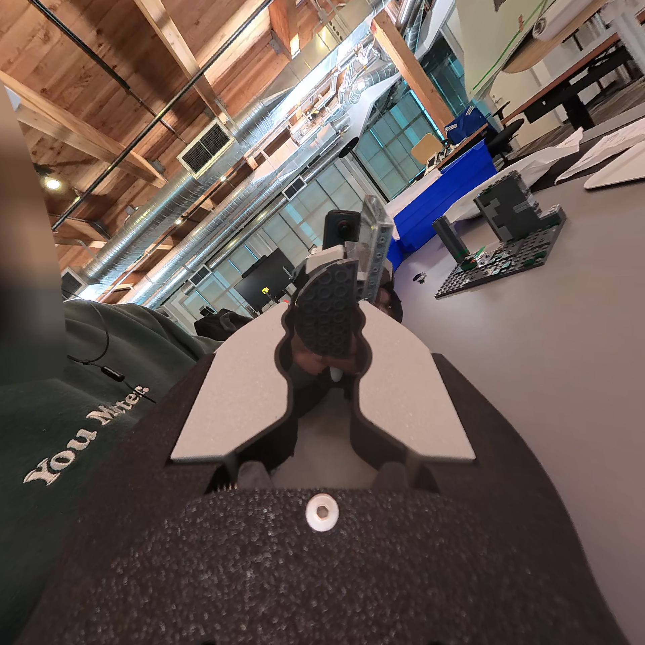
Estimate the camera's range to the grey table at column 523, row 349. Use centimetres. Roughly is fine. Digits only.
19
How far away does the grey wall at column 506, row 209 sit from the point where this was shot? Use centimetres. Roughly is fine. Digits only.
32
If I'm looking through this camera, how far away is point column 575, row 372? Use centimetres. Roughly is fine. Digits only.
15
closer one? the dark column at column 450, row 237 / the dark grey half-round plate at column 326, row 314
dark grey half-round plate
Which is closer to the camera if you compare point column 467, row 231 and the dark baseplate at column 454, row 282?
dark baseplate at column 454, row 282
